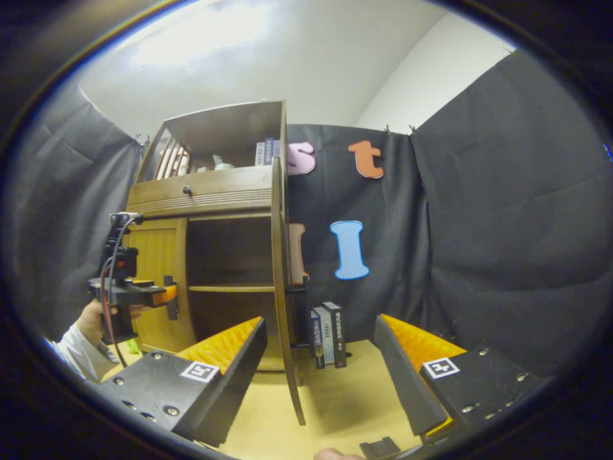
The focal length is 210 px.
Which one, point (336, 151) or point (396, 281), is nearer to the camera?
point (396, 281)

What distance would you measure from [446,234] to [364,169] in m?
0.605

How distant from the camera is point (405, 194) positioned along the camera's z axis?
1.034 m

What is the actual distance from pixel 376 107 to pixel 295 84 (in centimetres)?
96.0

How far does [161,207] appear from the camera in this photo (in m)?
0.526

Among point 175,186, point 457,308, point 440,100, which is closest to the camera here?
point 175,186

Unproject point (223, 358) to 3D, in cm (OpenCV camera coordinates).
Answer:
(-4.7, 7.8, 8.3)

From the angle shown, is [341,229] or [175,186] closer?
[175,186]

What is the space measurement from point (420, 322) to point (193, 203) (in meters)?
1.206

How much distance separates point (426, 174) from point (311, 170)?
685 millimetres

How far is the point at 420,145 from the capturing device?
42.39 inches

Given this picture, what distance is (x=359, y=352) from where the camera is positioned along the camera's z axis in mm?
695

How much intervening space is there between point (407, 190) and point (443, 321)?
2.796 ft

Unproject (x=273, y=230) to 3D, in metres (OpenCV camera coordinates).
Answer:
(-0.041, 0.000, 0.252)

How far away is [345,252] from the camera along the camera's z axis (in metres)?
0.970

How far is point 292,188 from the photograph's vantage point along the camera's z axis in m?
1.028

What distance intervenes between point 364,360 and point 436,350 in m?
0.752

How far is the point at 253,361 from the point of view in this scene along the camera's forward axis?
4.00 inches

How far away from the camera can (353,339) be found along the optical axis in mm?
850

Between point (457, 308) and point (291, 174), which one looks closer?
point (457, 308)

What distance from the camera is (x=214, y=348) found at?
9.2 cm

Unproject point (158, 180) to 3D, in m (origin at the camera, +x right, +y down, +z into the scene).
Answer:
(-0.514, -0.196, 0.551)

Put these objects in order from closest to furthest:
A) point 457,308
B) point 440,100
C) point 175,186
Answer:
point 175,186
point 457,308
point 440,100
